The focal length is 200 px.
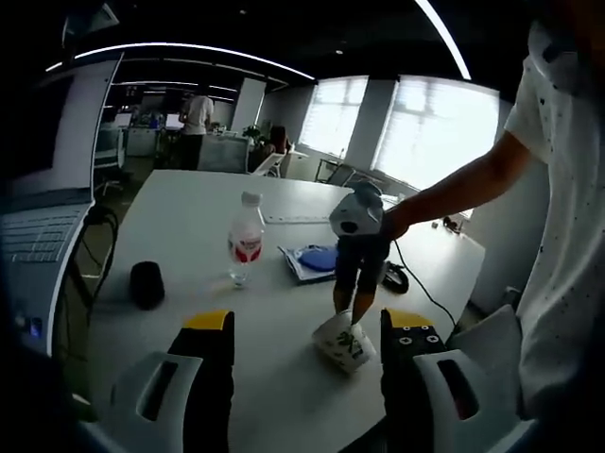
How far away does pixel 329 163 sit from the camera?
324.3 centimetres

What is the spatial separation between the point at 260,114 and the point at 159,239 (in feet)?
21.324

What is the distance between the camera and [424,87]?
2083 millimetres

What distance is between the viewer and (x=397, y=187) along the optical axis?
2.655 meters

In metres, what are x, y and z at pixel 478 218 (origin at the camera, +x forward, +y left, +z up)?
(1.687, -1.990, 0.081)

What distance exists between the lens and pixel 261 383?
18.9 centimetres

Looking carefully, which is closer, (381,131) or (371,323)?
(371,323)

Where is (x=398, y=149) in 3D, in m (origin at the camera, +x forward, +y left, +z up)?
(2.642, -1.369, 1.148)

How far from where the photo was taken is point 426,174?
231.7cm

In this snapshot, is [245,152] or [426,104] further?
[426,104]

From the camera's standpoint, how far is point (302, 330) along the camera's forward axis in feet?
0.959

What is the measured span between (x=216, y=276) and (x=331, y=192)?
1027 mm

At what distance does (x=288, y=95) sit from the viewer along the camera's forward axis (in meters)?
4.869

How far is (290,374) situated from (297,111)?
5401mm

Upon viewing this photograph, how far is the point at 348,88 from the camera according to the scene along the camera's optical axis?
3.290m

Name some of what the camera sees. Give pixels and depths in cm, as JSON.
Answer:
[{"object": "white table", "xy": [189, 217], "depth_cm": 50.3}]

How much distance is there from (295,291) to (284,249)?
4.57 inches
